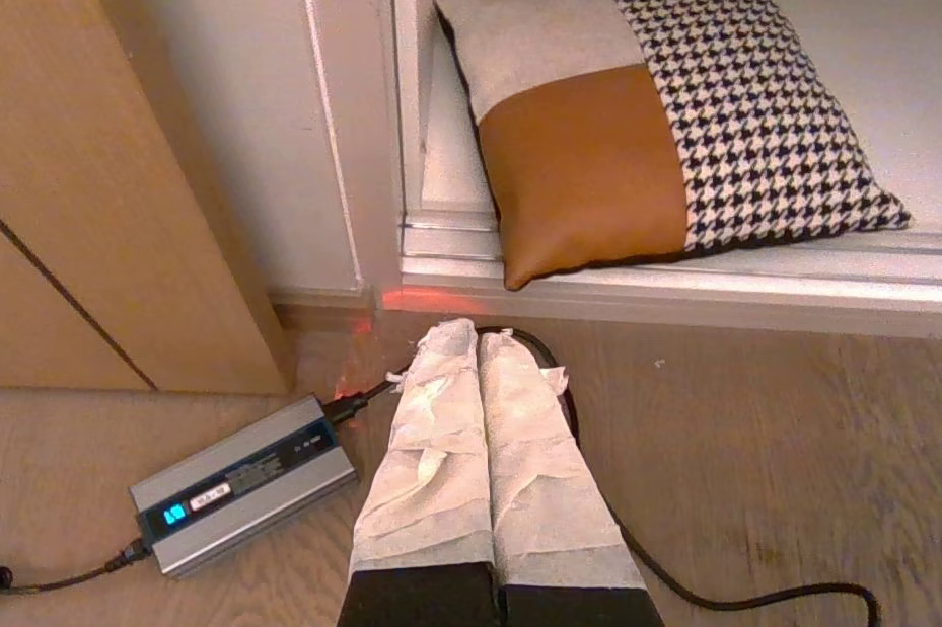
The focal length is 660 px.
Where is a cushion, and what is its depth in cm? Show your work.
Position in the image: (731, 112)
Edge pixels: (478, 144), (828, 89)
Apparent size = √((828 - 478)² + (144 - 89)²) = 354 px
Physical size ≈ 40.2 cm
Distance = focal length × physical size / apparent size = 660 × 40.2 / 354 = 74.9 cm
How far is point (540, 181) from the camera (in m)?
0.691
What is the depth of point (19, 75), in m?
0.371
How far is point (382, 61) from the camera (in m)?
0.508
